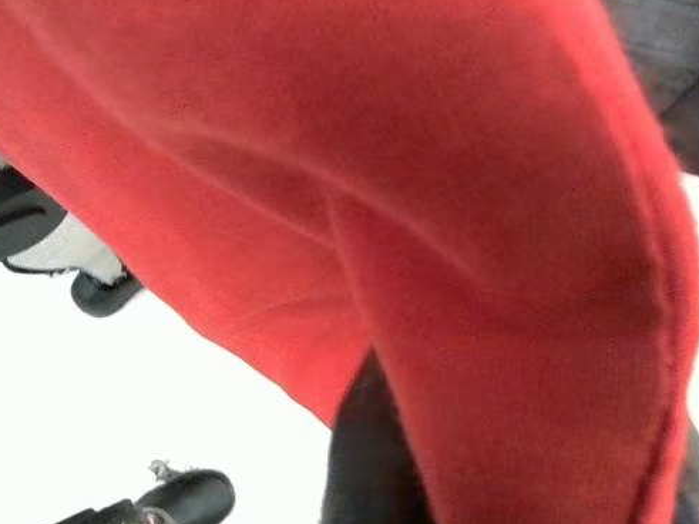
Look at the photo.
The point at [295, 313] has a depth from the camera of 12.4 centimetres.
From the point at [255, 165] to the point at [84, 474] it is 72.5 centimetres.
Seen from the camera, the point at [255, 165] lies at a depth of 7.1 centimetres.
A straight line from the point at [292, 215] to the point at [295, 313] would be 5.1 centimetres long.
